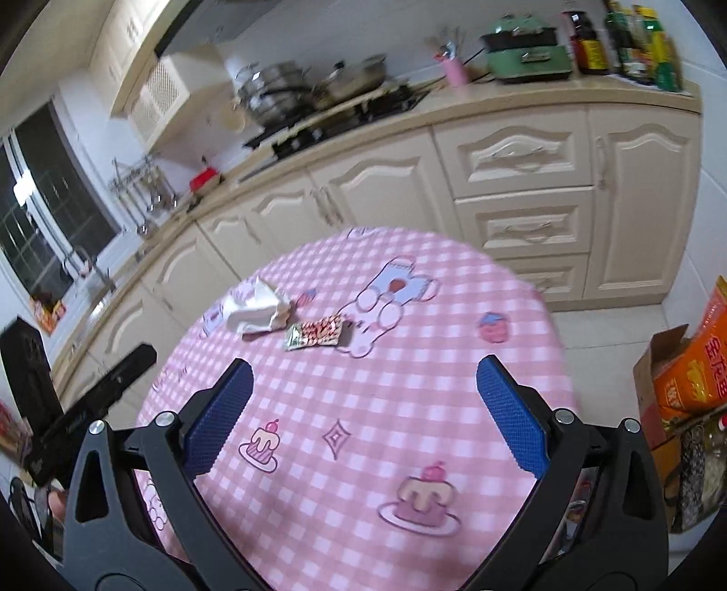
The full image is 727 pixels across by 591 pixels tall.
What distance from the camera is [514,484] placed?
4.61 inches

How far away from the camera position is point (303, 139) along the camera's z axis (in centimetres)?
86.6

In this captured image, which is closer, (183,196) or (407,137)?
(407,137)

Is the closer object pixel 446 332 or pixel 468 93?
pixel 446 332

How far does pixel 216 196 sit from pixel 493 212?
3.869 ft

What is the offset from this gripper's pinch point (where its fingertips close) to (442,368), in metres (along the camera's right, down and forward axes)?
(0.058, 0.032, 0.076)

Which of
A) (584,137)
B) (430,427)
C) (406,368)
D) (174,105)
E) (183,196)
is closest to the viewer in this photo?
(430,427)

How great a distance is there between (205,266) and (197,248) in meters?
0.10

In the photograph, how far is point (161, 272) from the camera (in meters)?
1.07

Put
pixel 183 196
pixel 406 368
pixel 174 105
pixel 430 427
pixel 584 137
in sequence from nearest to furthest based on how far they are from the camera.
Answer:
pixel 430 427 < pixel 406 368 < pixel 584 137 < pixel 174 105 < pixel 183 196

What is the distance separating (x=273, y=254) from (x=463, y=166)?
0.87 m

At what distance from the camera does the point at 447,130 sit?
0.59m

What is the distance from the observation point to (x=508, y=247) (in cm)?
76.0

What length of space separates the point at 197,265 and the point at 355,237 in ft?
3.87

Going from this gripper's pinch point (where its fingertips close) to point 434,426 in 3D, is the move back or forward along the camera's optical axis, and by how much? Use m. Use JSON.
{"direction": "forward", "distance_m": 0.043}

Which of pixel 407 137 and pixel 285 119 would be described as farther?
pixel 285 119

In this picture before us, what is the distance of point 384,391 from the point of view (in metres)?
0.21

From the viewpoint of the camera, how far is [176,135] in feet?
4.76

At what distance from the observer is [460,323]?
22.8cm

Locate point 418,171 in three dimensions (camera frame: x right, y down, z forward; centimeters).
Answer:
(14.0, -28.8, 70.1)

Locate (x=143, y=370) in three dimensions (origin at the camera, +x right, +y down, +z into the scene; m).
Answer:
(-0.157, 0.064, 0.144)

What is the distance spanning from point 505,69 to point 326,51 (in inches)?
32.86

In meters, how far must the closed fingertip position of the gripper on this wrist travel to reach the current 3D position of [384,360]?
0.11

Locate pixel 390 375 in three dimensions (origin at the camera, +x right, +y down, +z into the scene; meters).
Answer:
(0.020, 0.078, 0.221)

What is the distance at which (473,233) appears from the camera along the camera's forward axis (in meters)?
0.78

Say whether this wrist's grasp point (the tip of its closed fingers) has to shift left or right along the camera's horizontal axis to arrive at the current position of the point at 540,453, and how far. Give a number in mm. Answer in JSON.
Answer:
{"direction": "right", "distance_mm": 49}

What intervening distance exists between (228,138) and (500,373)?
6.187 feet
